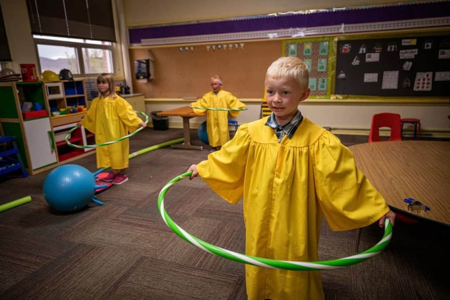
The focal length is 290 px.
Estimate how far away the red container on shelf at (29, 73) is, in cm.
452.0
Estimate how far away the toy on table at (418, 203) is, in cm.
148.0
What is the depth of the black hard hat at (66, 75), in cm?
522.7
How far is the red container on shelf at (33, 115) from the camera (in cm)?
449.2
